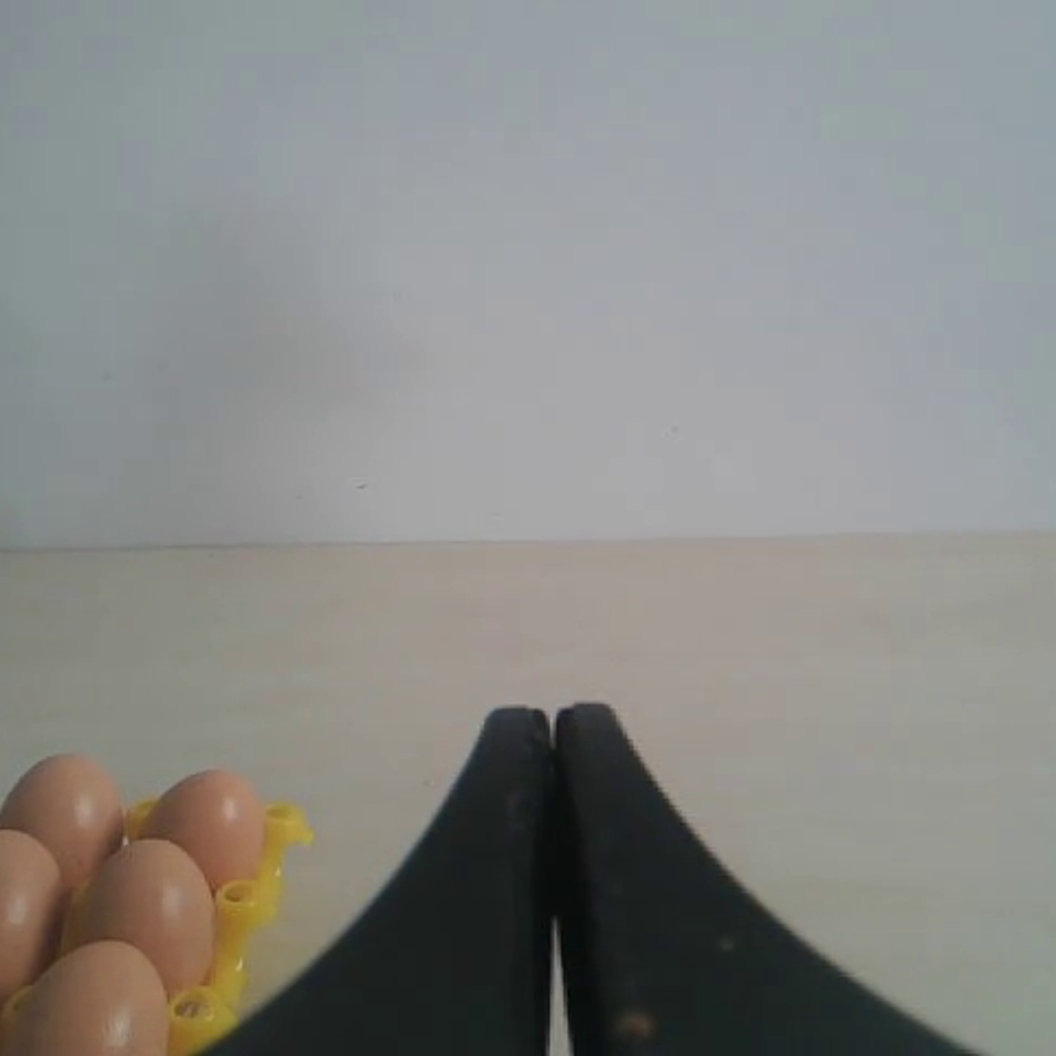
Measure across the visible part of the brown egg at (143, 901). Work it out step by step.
Actual span ≈ 4.2 cm
Endpoints: (97, 874), (212, 942)
Span in the image = √((212 − 97)² + (942 − 874)²) = 134 px
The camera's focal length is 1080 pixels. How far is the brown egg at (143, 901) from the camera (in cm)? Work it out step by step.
Depth = focal length × actual span / span in the image = 1080 × 4.2 / 134 = 33.9 cm
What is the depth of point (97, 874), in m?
0.345
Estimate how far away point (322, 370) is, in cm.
68.1
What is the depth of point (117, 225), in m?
0.644
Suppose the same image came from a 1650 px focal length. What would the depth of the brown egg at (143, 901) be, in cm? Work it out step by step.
Depth = focal length × actual span / span in the image = 1650 × 4.2 / 134 = 51.7 cm
